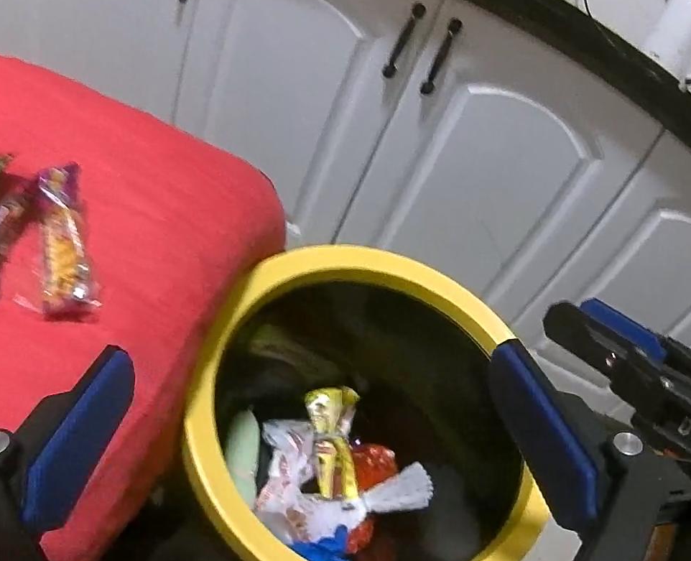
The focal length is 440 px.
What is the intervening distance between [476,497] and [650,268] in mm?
577

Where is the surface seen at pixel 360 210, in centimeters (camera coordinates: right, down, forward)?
(2.7, -12.5, 78.8)

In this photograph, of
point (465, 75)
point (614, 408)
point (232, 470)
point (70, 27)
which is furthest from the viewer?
point (614, 408)

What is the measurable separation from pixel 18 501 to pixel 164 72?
0.844 m

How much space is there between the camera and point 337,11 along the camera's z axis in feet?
1.875

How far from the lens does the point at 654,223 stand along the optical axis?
60.9cm

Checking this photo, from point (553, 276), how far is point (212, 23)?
745 mm

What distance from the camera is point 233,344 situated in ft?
0.934

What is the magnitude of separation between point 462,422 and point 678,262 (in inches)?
22.50

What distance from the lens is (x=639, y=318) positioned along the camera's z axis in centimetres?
72.8

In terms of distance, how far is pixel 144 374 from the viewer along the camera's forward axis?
0.173 m

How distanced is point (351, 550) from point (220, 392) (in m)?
0.271

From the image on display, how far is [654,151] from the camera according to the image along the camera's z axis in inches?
21.33

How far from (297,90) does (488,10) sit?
334 millimetres

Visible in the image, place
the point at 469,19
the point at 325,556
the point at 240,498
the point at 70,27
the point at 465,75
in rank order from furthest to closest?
1. the point at 70,27
2. the point at 465,75
3. the point at 469,19
4. the point at 325,556
5. the point at 240,498

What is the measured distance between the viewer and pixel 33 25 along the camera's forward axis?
723 mm

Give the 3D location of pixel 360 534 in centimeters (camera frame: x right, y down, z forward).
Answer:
(2.0, 26.1, 40.0)

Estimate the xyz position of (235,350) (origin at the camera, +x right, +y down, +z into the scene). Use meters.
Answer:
(-0.073, 0.048, 0.290)

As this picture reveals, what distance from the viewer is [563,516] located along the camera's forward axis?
0.239 feet

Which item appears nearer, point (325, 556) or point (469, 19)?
point (325, 556)

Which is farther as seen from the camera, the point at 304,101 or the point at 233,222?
the point at 304,101

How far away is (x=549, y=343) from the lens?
2.744ft

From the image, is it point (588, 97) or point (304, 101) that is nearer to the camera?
point (588, 97)
